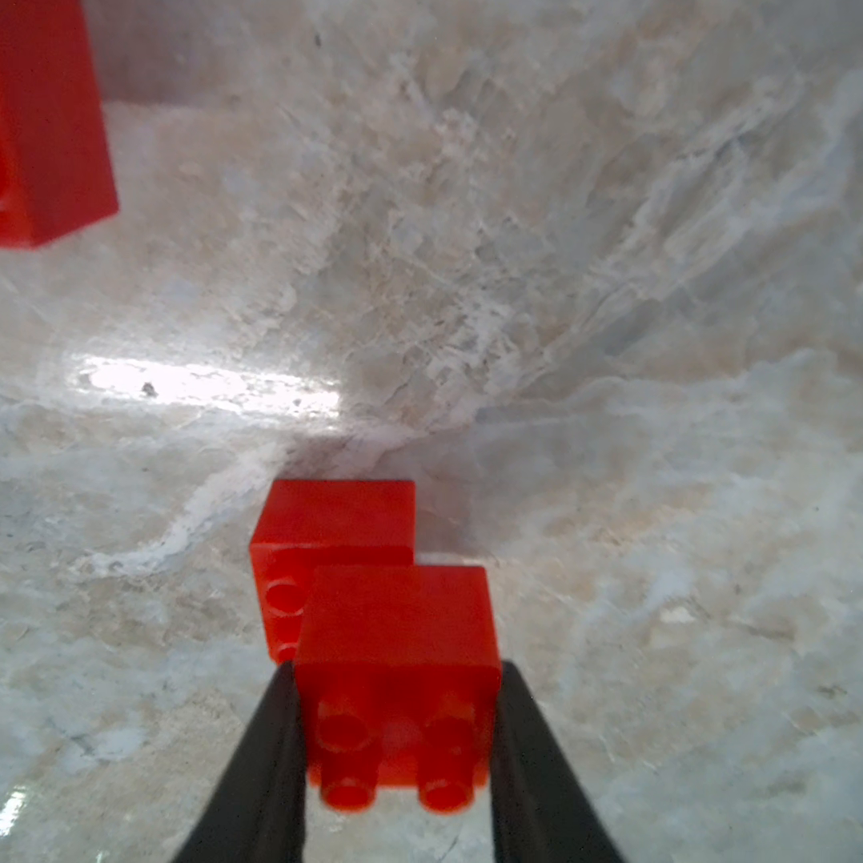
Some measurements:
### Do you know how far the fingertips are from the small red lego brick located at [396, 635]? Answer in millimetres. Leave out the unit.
17

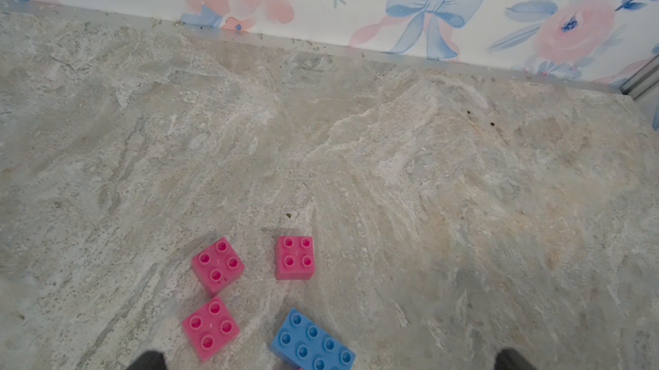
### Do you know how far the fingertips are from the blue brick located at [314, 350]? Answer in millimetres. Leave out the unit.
235

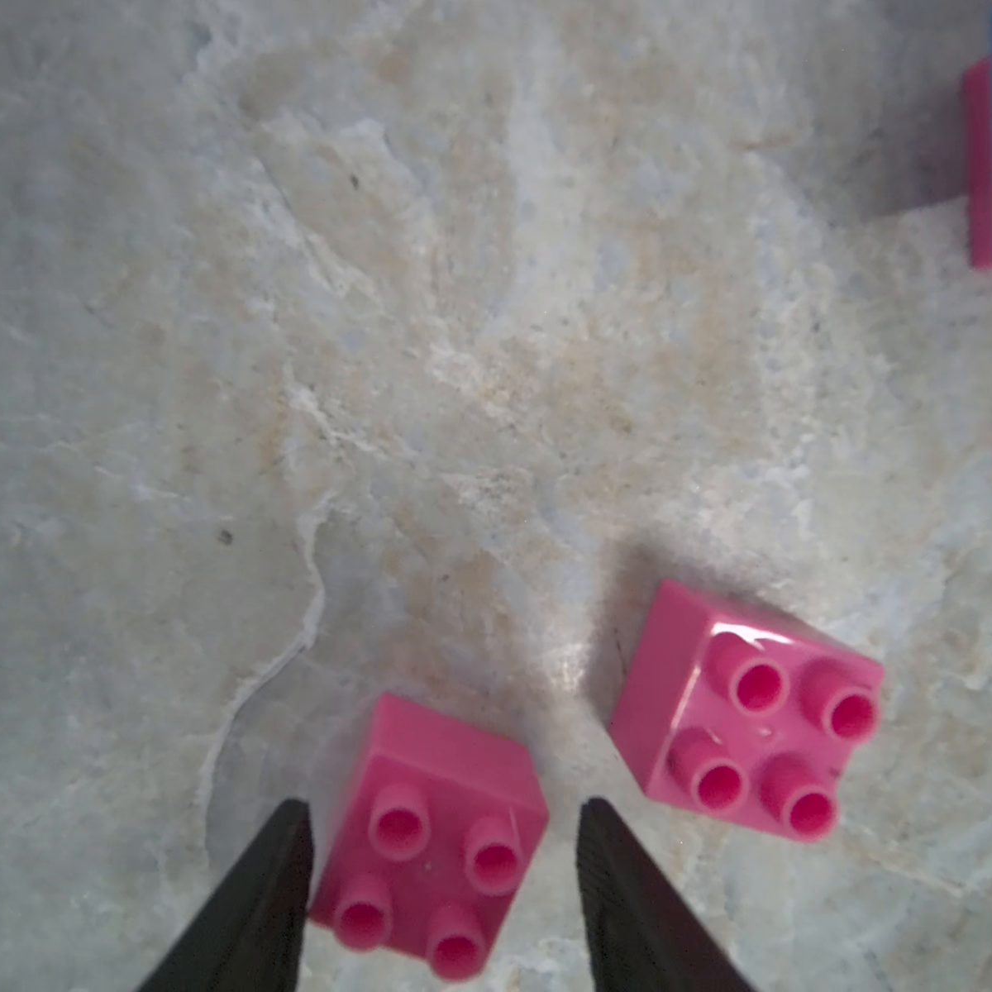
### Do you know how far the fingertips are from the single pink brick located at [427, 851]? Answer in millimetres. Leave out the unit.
9

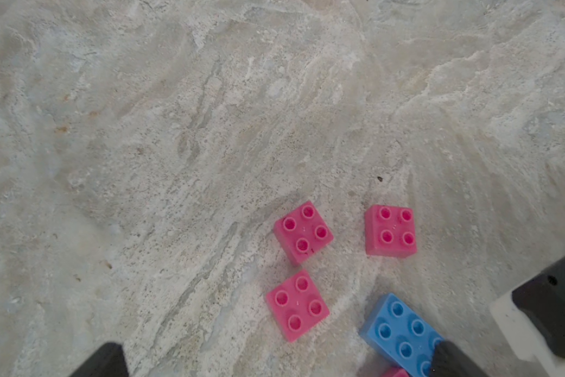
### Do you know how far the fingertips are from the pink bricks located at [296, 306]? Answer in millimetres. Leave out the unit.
151

